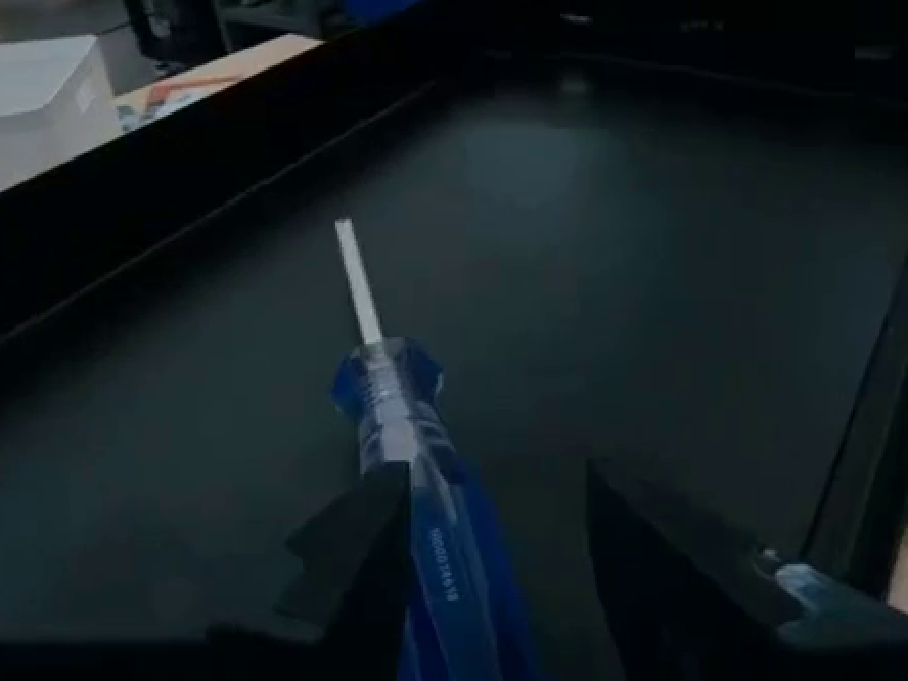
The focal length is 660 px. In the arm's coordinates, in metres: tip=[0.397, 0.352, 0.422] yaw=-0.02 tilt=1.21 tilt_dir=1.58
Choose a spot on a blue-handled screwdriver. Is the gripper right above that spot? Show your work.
Blue-handled screwdriver: pixel (412, 442)
Going straight down, the gripper lands at: (495, 520)
Error right in the picture: about -0.015 m
Error up in the picture: about 0.020 m
Picture right, in the arm's axes = (cos(yaw), sin(yaw)) = (cos(-0.02), sin(-0.02)) = (1.000, -0.020)
Picture up, in the arm's axes = (-sin(yaw), cos(yaw)) = (0.020, 1.000)
Move = error right * picture right + error up * picture up = -0.015 * (1.000, -0.020) + 0.020 * (0.020, 1.000) = (-0.015, 0.020) m
Goal = tip + move = (0.397, 0.352) + (-0.015, 0.020) = (0.382, 0.372) m
Distance to move = sqrt((-0.015)^2 + 0.020^2) = 0.025 m
Lined up (within 0.02 m)? 0.025 >= 0.02, so no
